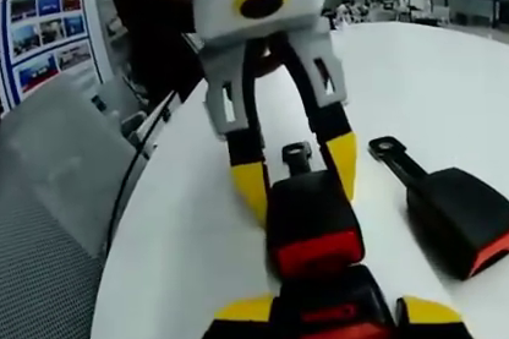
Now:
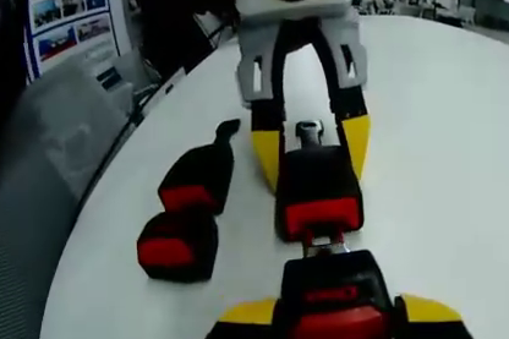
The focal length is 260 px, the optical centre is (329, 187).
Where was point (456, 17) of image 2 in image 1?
[432, 18]
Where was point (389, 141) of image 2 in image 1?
[478, 154]
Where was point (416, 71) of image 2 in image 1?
[448, 77]
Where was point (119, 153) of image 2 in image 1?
[132, 193]
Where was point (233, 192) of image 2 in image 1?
hidden
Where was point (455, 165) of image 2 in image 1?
out of view
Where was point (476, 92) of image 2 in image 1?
out of view
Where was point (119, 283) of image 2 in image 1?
out of view
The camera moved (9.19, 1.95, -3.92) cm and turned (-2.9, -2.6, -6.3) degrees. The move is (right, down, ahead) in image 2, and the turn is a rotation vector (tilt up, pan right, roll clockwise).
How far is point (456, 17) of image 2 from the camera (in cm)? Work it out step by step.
In image 1: (432, 18)
Lens distortion: too large to triangulate
Estimated depth ≈ 415.1 cm
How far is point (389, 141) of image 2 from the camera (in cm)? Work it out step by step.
In image 1: (478, 154)
Lens distortion: too large to triangulate
Estimated depth ≈ 24.1 cm
